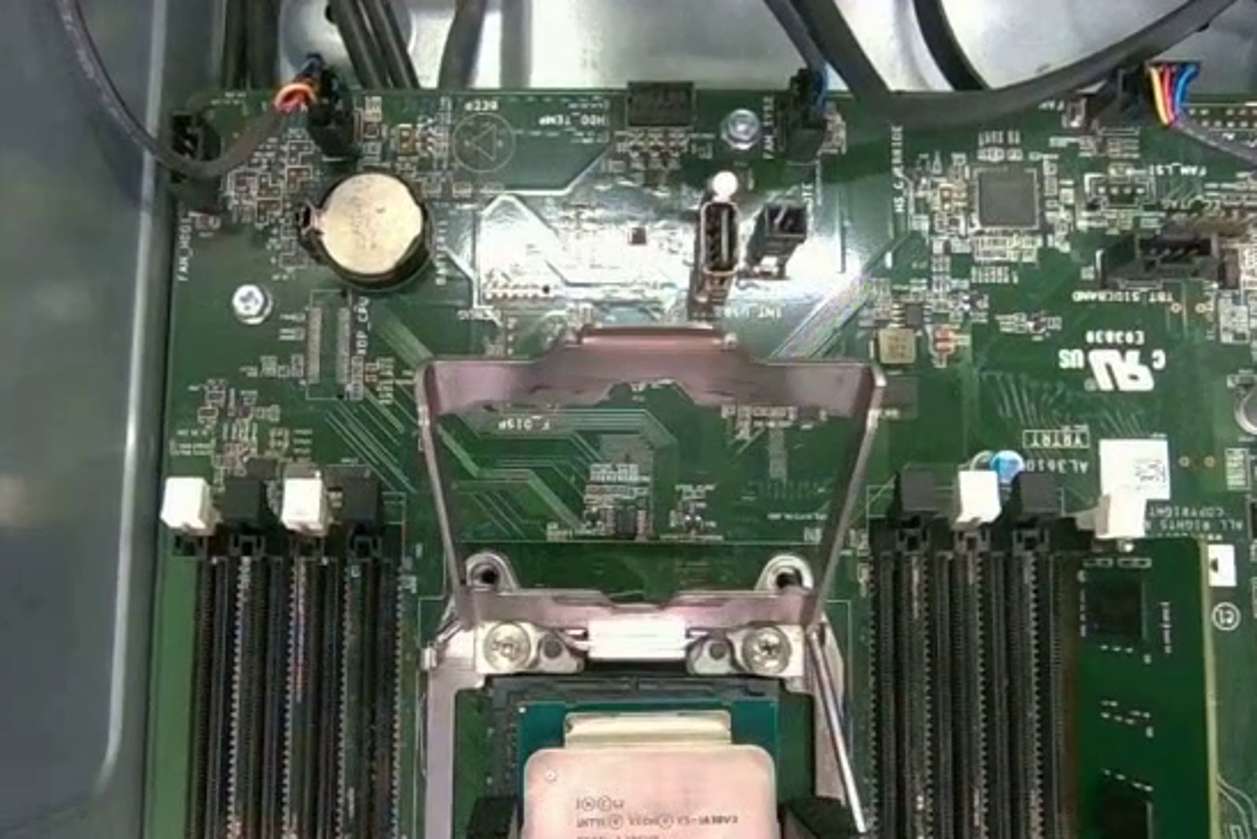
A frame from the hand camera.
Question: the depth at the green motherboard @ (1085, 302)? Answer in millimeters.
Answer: About 176 millimeters from the camera.

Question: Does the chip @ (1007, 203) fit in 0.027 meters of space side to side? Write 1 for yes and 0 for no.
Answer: 1

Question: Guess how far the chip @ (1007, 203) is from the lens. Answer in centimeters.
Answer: The depth is 18 centimeters.

